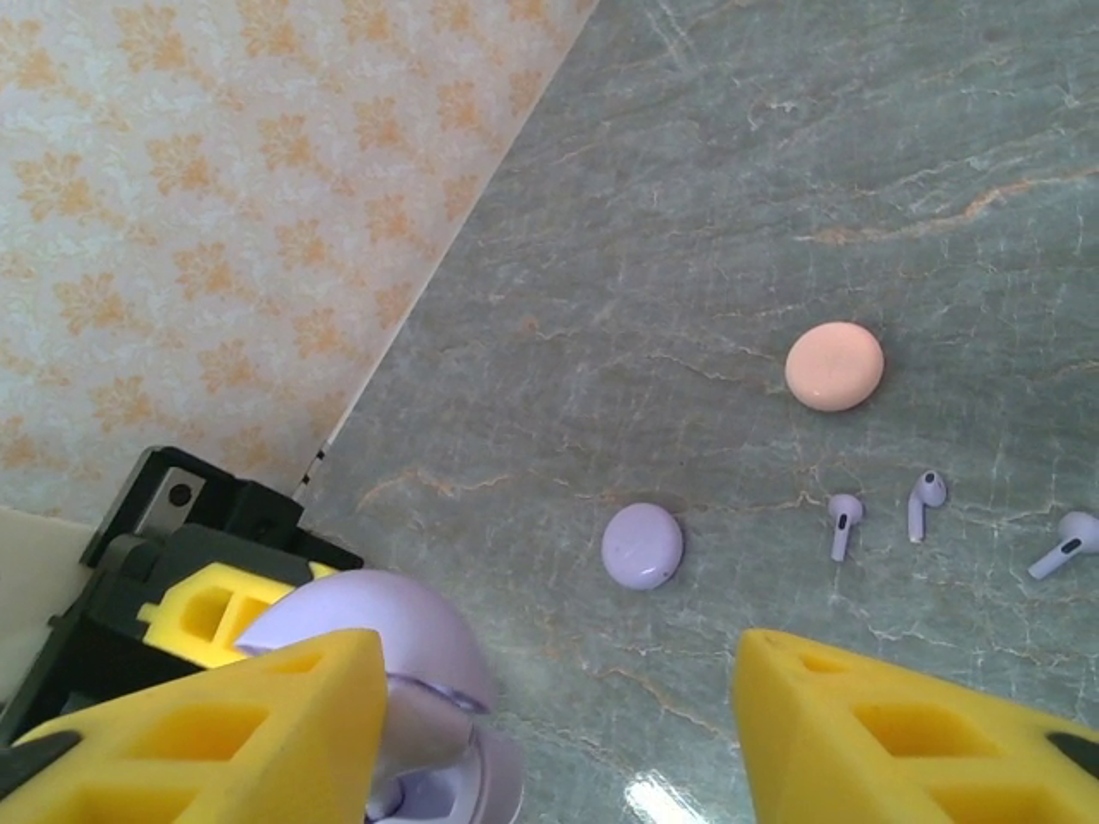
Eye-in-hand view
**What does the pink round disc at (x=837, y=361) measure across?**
approximately 49 millimeters

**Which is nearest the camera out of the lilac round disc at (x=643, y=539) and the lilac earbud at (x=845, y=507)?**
the lilac earbud

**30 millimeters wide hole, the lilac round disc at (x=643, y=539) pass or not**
no

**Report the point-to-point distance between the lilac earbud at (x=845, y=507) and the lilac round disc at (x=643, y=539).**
approximately 109 millimeters

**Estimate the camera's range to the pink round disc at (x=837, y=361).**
approximately 347 millimeters

